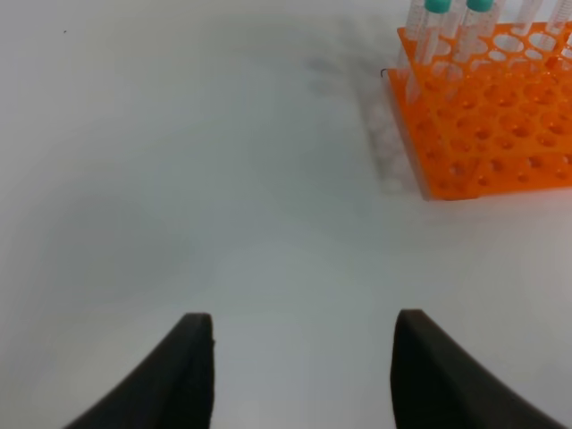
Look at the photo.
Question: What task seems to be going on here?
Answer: It looks like a gripper is being used to handle tubes at a rack.

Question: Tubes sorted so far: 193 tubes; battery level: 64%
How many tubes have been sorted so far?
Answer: So far, 193 tubes have been sorted.

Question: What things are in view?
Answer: Orange rack, clear tubes with teal ends, gripper fingers, pale tabletop.

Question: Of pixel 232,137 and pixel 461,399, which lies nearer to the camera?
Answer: Pixel 461,399.

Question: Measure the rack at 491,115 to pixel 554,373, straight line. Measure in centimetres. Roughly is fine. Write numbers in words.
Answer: Seventeen centimetres.

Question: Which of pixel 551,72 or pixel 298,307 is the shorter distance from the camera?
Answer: Pixel 298,307.

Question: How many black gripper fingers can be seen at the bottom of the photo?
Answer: There are two black gripper fingers.

